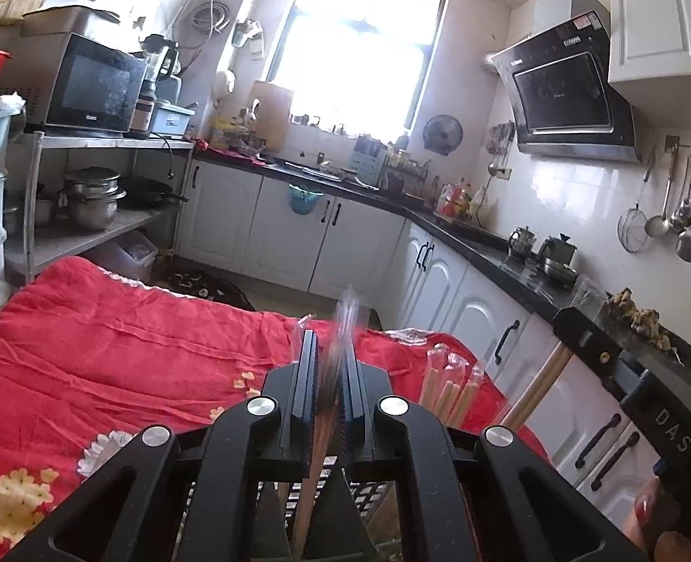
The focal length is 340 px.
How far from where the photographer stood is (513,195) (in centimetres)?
175.6

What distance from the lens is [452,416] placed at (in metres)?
0.21

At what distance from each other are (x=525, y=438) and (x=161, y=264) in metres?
1.72

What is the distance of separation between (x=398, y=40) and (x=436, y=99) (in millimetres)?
560

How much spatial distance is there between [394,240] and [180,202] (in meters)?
1.22

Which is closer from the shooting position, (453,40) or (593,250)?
(593,250)

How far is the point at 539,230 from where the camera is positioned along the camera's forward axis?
147.4 centimetres

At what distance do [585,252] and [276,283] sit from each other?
63.58 inches

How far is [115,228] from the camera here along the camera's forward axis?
3.508 ft

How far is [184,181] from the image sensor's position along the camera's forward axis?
1.62m

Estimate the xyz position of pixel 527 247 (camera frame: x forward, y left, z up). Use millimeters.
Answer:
(1274, -771, 132)

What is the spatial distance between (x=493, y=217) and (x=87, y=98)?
2094 millimetres

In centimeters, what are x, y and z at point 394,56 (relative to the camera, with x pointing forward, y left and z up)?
(208.0, -39.0, 164.8)

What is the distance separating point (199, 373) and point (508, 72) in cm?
190.6

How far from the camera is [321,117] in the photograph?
218.4 cm

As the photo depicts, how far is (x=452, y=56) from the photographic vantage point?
79.63 inches

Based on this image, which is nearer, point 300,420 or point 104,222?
point 300,420

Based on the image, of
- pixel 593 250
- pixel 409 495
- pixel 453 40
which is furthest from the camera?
pixel 453 40

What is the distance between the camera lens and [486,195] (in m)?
2.03

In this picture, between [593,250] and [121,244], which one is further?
[121,244]

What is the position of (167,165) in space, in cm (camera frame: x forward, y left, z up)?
(160.2, 98.0, 63.1)

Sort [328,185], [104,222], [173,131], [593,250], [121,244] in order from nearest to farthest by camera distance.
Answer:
[104,222]
[593,250]
[121,244]
[173,131]
[328,185]

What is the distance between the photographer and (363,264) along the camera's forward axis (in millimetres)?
1921
